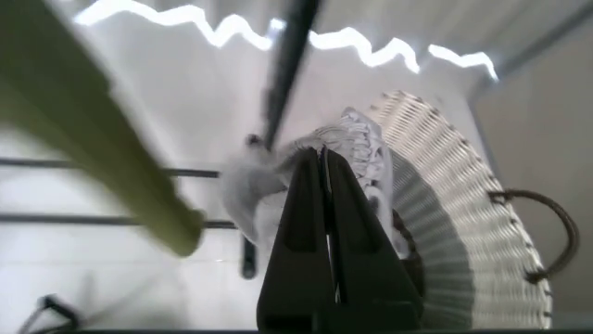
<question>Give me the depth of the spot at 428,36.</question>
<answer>About 112.7 centimeters.</answer>
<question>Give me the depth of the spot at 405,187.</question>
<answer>About 67.9 centimeters.</answer>
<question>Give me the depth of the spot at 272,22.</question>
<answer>About 103.2 centimeters.</answer>
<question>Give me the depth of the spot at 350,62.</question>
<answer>About 118.9 centimeters.</answer>
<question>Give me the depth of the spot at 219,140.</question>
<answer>About 91.5 centimeters.</answer>
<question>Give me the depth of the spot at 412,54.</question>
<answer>About 121.2 centimeters.</answer>
